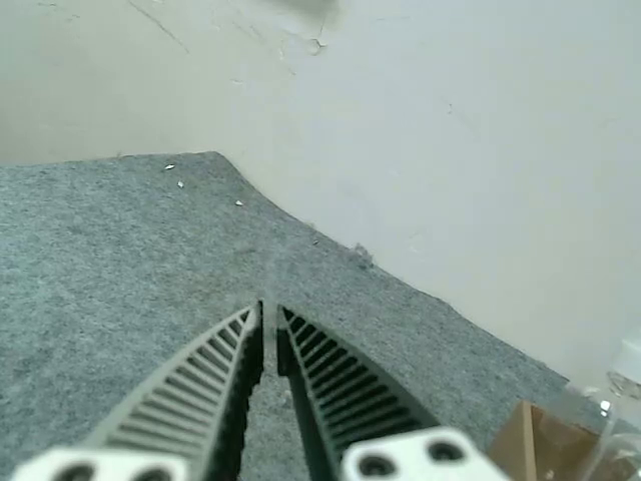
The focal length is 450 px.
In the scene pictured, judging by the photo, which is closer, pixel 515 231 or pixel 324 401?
pixel 324 401

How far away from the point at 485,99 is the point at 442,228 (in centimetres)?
13.3

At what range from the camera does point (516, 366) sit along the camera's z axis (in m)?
0.391

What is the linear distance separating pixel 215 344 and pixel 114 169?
329mm

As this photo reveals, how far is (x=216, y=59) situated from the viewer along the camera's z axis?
57.6 cm

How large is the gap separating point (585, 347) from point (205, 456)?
457 mm

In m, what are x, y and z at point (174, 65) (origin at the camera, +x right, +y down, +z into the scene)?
(-0.195, -0.243, 0.615)

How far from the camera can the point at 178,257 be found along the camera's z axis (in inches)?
12.74

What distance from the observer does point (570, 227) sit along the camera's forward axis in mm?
414

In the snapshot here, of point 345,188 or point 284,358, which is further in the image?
point 345,188

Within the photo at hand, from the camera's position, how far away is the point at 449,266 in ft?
1.605

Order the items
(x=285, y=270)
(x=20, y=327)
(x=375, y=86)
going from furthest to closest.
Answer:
(x=375, y=86)
(x=285, y=270)
(x=20, y=327)

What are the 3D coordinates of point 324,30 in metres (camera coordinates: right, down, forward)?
(0.005, -0.231, 0.488)

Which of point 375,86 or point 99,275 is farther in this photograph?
point 375,86

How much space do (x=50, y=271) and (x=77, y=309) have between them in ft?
0.123

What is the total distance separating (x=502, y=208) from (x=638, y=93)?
0.462ft

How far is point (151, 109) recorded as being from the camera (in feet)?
2.183

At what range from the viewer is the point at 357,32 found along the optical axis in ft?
1.545

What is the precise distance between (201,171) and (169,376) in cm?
35.8

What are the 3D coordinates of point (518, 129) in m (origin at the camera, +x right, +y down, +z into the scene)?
(0.181, -0.105, 0.414)

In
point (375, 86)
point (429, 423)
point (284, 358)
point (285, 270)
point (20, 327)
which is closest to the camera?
point (429, 423)

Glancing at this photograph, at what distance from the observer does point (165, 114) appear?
65.3 centimetres

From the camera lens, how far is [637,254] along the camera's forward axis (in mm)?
390
